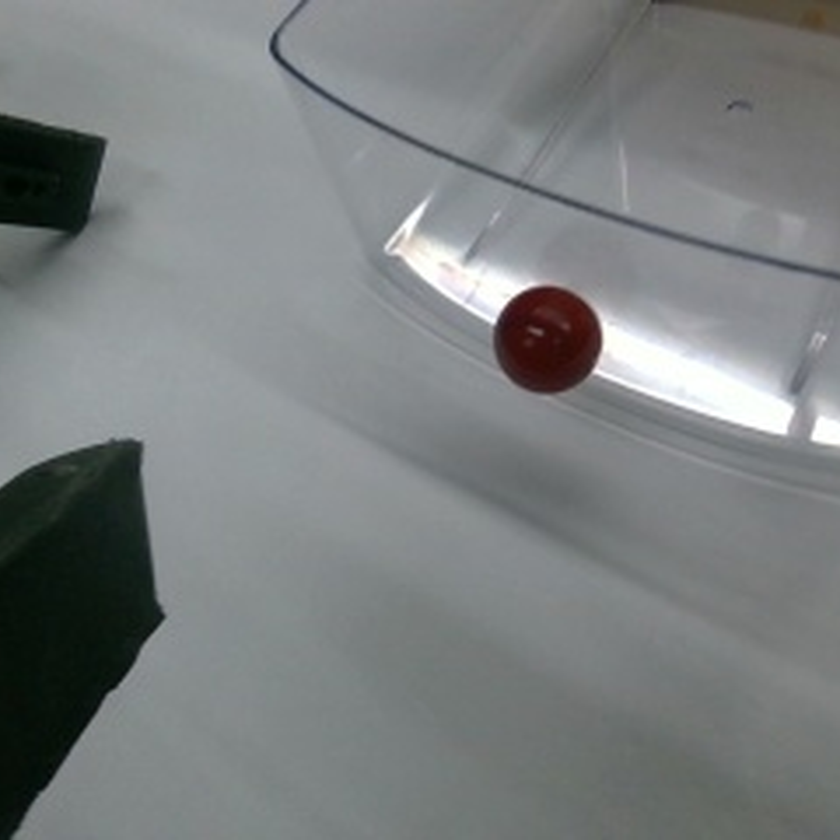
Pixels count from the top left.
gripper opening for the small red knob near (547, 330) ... 1.6 centimeters.
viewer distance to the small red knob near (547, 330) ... 11.7 centimeters.
